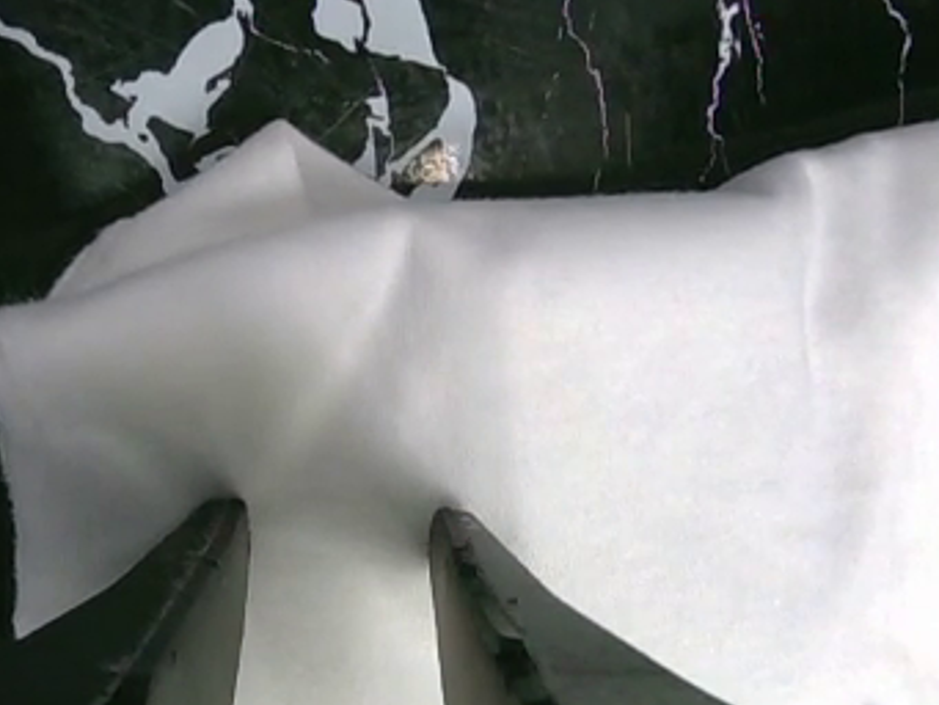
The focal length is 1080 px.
How far does the arm still need to advance before the fingertips are even with the white cloth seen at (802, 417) in centimeters? Answer: around 2.3 cm
Operator question: is the white cloth to the gripper's left in this view? (Y/N) Answer: N
